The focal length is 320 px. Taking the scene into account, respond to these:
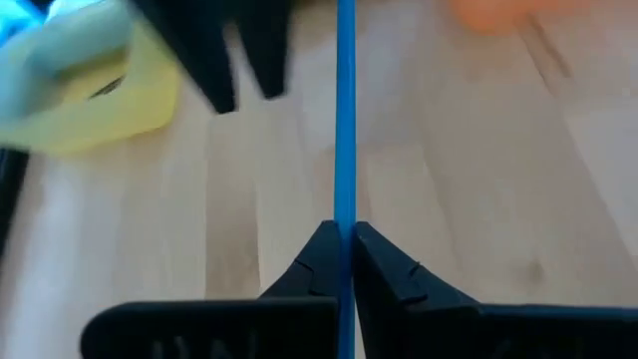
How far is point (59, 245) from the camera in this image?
1.037 ft

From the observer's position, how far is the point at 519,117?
0.229 metres

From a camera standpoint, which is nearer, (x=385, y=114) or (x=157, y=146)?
(x=385, y=114)

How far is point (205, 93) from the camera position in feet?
0.441

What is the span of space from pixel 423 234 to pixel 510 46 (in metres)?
0.164

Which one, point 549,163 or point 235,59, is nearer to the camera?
point 549,163

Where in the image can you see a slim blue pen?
[346, 119]

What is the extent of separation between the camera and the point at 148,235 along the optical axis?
0.289 m

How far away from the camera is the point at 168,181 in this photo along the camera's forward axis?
303 mm

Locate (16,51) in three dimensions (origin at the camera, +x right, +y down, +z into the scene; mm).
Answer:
(-342, -147, 359)

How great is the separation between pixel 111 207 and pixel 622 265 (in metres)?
0.402

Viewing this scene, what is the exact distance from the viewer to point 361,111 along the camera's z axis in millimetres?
269

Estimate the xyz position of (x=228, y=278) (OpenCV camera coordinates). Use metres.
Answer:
(-0.073, 0.075, 0.252)

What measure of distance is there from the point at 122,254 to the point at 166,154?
0.332 ft

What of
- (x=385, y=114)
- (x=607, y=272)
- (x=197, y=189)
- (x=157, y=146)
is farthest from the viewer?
(x=157, y=146)

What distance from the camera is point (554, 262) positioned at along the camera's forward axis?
194 mm

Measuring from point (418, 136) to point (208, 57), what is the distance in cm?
16.5

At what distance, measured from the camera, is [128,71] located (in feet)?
0.904
